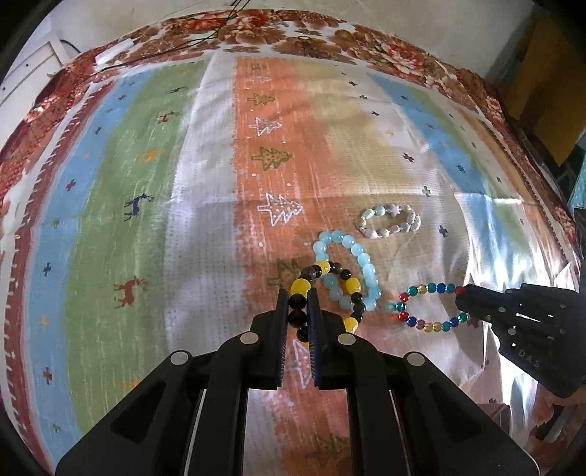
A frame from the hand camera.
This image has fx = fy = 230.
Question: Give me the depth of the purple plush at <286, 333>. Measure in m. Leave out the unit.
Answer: Purple plush not visible

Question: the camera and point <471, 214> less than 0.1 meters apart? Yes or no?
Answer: No

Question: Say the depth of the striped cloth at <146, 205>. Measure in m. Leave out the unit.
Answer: 0.181

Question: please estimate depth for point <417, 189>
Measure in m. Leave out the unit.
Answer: 0.253

